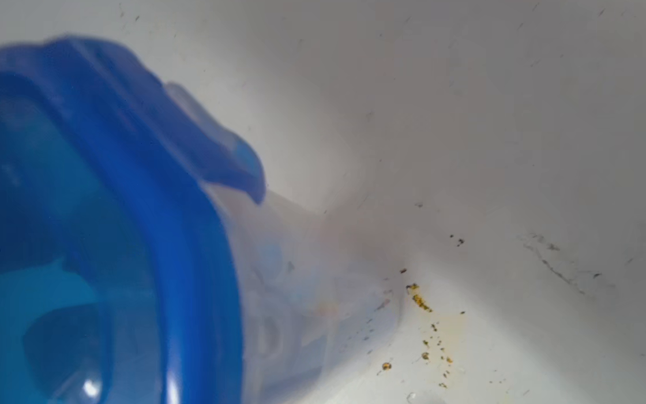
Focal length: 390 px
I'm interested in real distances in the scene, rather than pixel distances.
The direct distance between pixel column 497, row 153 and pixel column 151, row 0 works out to 0.226 m.
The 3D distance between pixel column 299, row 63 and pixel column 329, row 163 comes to 0.054 m.
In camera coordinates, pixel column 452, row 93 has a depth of 0.187 m.
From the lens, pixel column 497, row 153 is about 0.175 m away.
